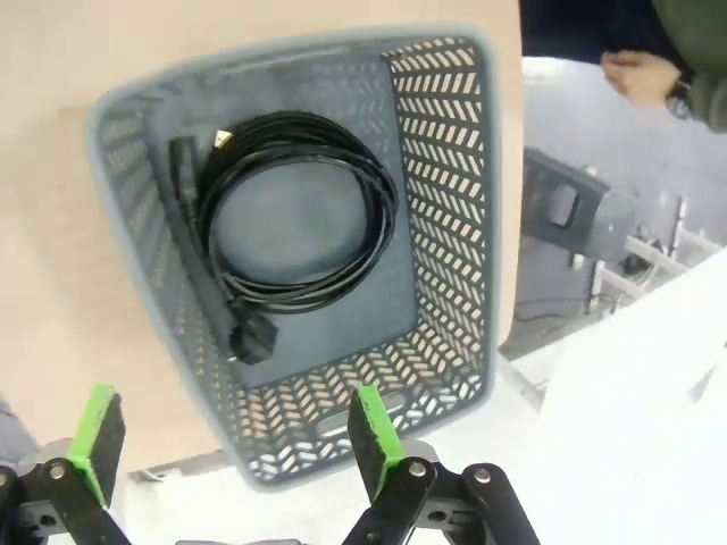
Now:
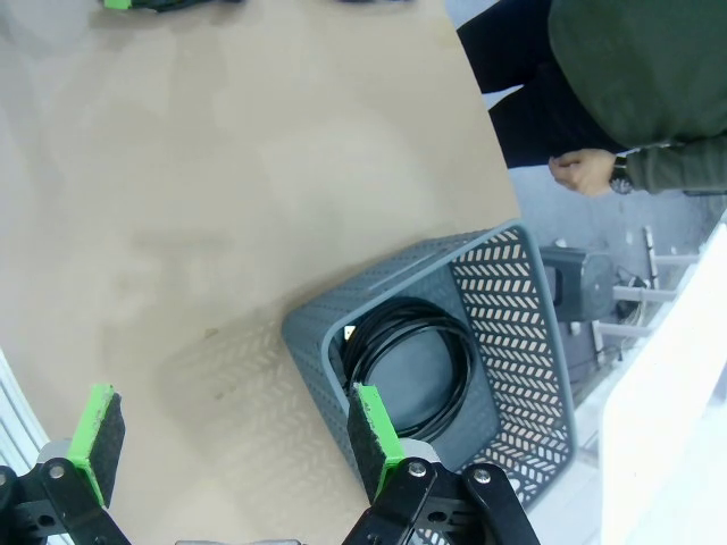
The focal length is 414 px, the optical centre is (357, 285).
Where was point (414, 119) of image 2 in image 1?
out of view
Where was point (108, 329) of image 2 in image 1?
out of view
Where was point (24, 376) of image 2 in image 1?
out of view
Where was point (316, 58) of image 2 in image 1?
out of view
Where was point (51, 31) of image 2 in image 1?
out of view
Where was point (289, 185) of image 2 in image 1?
out of view
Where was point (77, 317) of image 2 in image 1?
out of view
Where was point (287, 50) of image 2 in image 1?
out of view
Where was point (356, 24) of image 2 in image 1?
out of view
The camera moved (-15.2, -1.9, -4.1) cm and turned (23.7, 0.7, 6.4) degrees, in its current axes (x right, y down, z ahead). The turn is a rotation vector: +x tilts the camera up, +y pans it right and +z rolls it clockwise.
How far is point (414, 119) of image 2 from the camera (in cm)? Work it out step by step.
Same point in image 1: out of view, so can't triangulate
Depth ~ 36.9 cm
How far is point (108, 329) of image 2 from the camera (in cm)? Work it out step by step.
Same point in image 1: out of view, so can't triangulate
Depth ~ 34.4 cm
